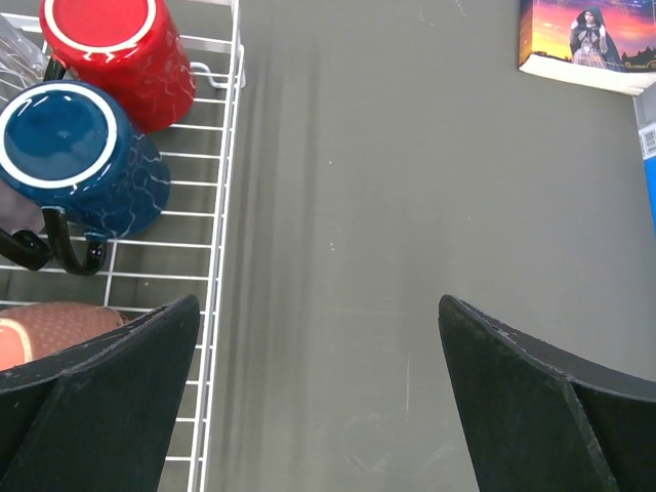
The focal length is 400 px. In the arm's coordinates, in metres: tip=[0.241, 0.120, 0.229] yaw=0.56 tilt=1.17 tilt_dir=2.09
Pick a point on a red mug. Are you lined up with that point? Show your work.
Red mug: pixel (121, 46)
Spot straight below the gripper: (299, 342)
Error right in the image ≈ -0.126 m
Error up in the image ≈ 0.178 m
Image right, in the arm's axes = (cos(yaw), sin(yaw)) = (cos(0.56), sin(0.56)) = (0.847, 0.531)
Image up, in the arm's axes = (-sin(yaw), cos(yaw)) = (-0.531, 0.847)
Move = error right · image right + error up · image up = -0.126 · (0.847, 0.531) + 0.178 · (-0.531, 0.847) = (-0.201, 0.084) m
Goal = tip + move = (0.241, 0.120) + (-0.201, 0.084) = (0.040, 0.204) m
Length of the move = √((-0.201)² + 0.084²) = 0.218 m
Lined up (within 0.02 m)? 0.218 ≥ 0.02, so no
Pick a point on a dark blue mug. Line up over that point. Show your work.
Dark blue mug: pixel (74, 154)
Spot straight below the gripper: (299, 342)
Error right in the image ≈ -0.144 m
Error up in the image ≈ 0.101 m
Image right, in the arm's axes = (cos(yaw), sin(yaw)) = (cos(0.56), sin(0.56)) = (0.847, 0.531)
Image up, in the arm's axes = (-sin(yaw), cos(yaw)) = (-0.531, 0.847)
Move = error right · image right + error up · image up = -0.144 · (0.847, 0.531) + 0.101 · (-0.531, 0.847) = (-0.176, 0.009) m
Goal = tip + move = (0.241, 0.120) + (-0.176, 0.009) = (0.065, 0.129) m
Length of the move = √((-0.176)² + 0.009²) = 0.176 m
Lined up already (within 0.02 m)? 0.176 ≥ 0.02, so no
